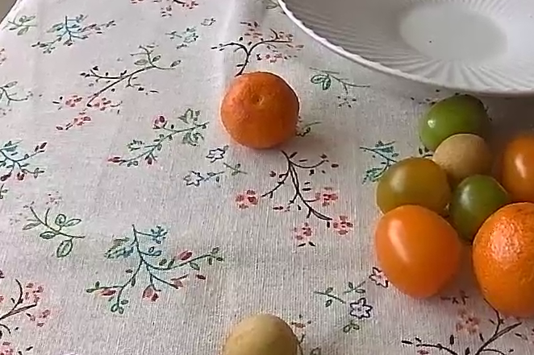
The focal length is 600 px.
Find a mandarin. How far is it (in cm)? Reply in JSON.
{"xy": [522, 260], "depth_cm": 20.1}
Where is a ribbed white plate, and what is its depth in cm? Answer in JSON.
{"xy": [446, 2], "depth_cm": 35.3}
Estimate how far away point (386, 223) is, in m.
0.227
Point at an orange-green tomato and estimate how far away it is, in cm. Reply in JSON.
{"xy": [415, 180], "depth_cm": 24.1}
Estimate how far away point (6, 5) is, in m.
1.058
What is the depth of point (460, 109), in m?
0.265
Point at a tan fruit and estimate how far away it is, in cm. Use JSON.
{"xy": [262, 347], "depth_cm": 19.9}
